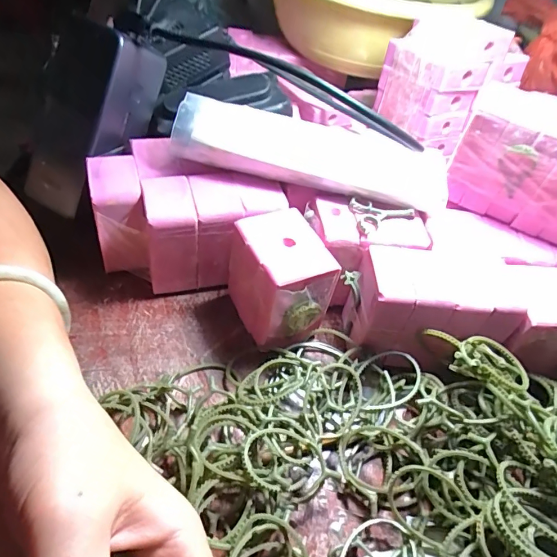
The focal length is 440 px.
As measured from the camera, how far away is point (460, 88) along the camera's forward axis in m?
0.344

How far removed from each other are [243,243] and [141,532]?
15.4cm

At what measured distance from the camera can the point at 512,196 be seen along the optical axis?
285 mm

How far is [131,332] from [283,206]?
0.128 metres

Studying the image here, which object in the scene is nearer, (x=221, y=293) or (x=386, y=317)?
(x=386, y=317)

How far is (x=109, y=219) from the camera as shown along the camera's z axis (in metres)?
0.269

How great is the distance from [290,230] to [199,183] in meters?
0.069

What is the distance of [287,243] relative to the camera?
0.261m

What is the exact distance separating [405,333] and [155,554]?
170 millimetres

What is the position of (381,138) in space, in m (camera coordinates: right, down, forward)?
(0.078, -0.105, 0.329)

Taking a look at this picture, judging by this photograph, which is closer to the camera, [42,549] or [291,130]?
[42,549]

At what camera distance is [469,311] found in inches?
9.69

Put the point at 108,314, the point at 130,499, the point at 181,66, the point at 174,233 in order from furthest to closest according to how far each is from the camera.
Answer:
1. the point at 181,66
2. the point at 108,314
3. the point at 174,233
4. the point at 130,499

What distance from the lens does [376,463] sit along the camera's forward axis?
0.249 m

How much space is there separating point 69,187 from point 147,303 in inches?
3.99

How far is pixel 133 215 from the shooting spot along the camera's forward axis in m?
0.267

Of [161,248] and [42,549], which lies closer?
[42,549]

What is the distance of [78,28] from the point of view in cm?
28.4

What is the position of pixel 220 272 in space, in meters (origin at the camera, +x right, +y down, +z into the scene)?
(-0.040, -0.004, 0.303)

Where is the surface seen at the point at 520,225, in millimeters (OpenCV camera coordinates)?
(165, -36, 298)

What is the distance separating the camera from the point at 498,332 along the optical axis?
258 millimetres

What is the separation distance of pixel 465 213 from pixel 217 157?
7.00 inches

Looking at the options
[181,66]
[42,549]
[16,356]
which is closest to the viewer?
[42,549]
